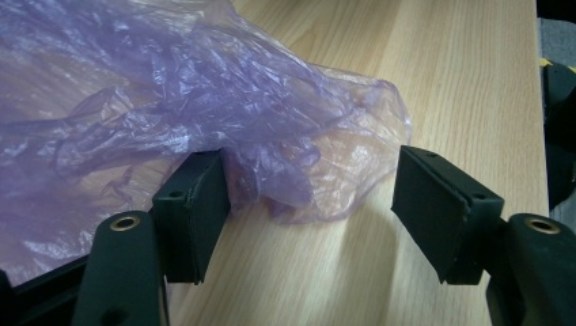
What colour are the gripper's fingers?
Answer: The gripper's fingers are black.
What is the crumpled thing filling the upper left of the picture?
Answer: a thin plastic bag
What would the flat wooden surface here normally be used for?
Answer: It is normally used as a tabletop for working at or putting things on.
Depth reading at the spot at pixel column 141, row 30 in mm?
Answer: 128 millimeters
how far is it the bag @ column 224, row 116 to the spot at pixel column 150, row 23
(in mm)
Answer: 66 millimeters
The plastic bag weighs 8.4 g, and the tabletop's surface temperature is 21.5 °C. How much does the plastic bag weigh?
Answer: The plastic bag weighs 8.4 g.
What's the camera depth reading for the bag @ column 224, row 116 in mm?
Answer: 105 millimeters
